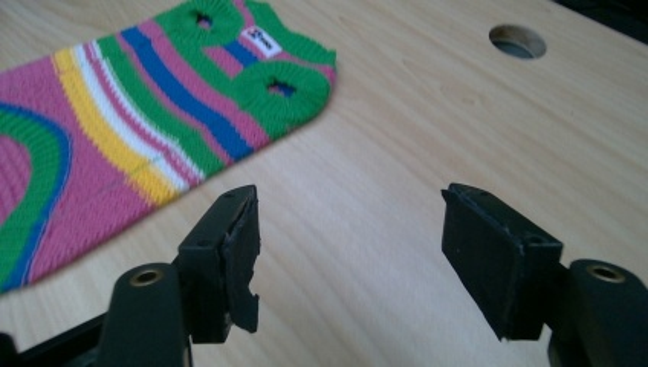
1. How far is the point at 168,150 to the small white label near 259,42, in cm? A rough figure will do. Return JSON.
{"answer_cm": 12}
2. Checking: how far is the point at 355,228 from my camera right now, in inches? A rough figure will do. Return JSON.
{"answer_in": 8}
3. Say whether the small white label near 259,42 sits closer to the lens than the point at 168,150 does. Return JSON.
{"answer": false}
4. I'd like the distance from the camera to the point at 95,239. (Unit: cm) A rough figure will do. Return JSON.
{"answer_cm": 18}
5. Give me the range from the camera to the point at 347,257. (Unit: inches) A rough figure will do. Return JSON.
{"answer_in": 7}
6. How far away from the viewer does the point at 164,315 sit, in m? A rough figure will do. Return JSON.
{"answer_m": 0.06}
